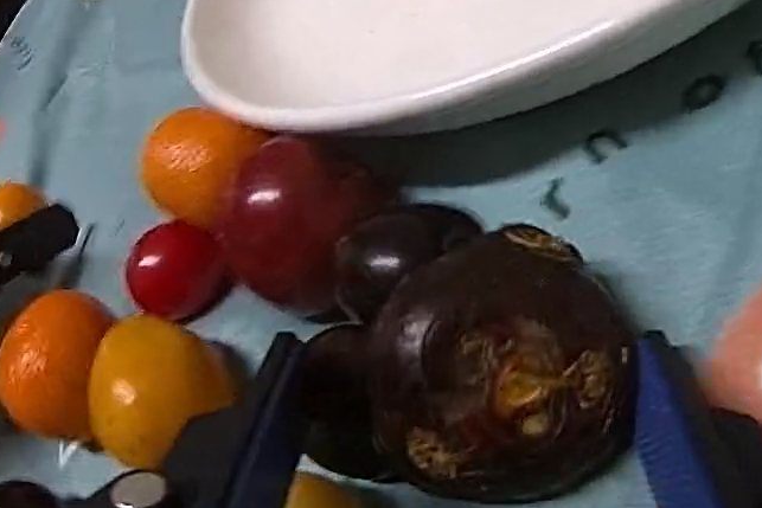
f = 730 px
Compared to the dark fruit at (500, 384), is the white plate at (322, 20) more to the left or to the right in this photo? left
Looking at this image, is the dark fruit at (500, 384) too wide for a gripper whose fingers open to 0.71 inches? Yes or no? Yes.
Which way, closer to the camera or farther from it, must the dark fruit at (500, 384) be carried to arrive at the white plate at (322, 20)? farther
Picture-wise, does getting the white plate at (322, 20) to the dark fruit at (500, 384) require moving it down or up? down
